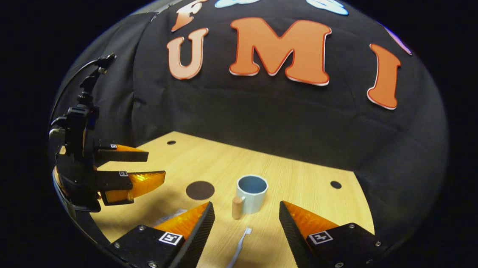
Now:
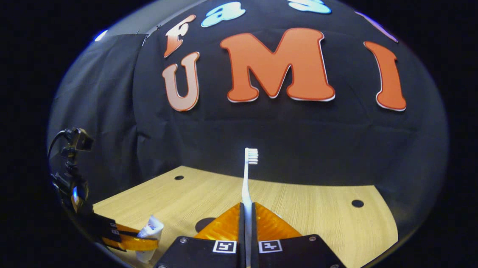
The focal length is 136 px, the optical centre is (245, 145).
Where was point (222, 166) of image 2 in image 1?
[214, 133]
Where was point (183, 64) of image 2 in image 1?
[190, 38]
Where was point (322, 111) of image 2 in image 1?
[315, 94]
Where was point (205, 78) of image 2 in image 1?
[210, 50]
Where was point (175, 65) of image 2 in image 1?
[182, 38]
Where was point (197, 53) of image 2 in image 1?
[205, 29]
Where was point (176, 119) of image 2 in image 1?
[175, 86]
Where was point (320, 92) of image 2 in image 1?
[316, 77]
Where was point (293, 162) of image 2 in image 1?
[280, 134]
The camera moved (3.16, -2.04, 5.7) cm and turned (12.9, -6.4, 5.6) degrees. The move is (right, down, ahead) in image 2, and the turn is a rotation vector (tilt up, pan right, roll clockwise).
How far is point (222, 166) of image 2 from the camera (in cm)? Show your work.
Match in image 1: (214, 133)
Lens distortion: small
With the camera's turn undone = (214, 133) rotated by (-12.9, 6.4, -5.6) degrees = (230, 166)
Disparity in x = 230 - 222 = 8 px, too small to triangulate
Depth ~ 67.1 cm
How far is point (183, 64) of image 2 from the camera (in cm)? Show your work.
Match in image 1: (190, 38)
Lens distortion: too large to triangulate
Depth ~ 48.6 cm
